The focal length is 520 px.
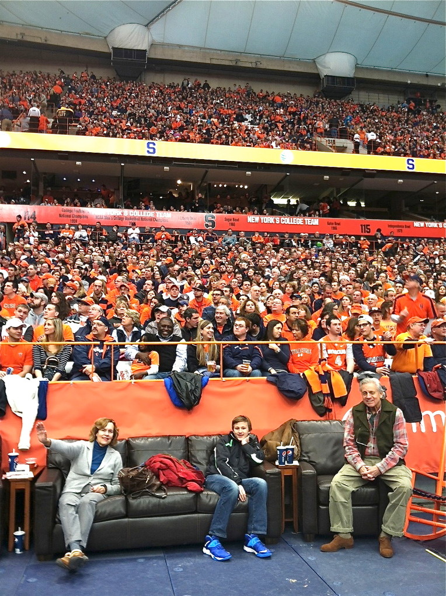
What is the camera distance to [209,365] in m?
6.26

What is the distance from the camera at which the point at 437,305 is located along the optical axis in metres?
7.71

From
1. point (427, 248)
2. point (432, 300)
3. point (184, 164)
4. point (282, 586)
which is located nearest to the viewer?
point (282, 586)

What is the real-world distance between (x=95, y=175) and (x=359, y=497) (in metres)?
24.3

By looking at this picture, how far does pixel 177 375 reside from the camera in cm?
590

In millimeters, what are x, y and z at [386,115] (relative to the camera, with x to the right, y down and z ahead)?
(9490, -10606, 30406)

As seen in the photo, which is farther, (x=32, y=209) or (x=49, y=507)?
(x=32, y=209)

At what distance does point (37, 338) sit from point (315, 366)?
11.0 feet

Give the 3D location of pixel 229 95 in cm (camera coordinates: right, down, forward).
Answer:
(34, -1115, 2892)

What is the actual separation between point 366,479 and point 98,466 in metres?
2.50

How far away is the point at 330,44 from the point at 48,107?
53.8 ft

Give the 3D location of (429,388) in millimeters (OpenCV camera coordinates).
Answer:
(2514, 1106, 6391)

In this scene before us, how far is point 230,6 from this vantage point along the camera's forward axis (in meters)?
26.7

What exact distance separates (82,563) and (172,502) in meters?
0.88

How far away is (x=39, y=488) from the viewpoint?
4445 mm

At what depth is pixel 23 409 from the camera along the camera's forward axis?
5445mm

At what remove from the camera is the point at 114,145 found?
73.3 ft

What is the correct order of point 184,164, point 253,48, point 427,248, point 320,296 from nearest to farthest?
point 320,296 → point 427,248 → point 184,164 → point 253,48

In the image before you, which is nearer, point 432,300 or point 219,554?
point 219,554

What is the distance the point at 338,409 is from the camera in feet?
20.3

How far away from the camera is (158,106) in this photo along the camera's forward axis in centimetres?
2589

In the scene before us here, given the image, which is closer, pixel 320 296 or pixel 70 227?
pixel 320 296

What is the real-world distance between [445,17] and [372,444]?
29.4 m
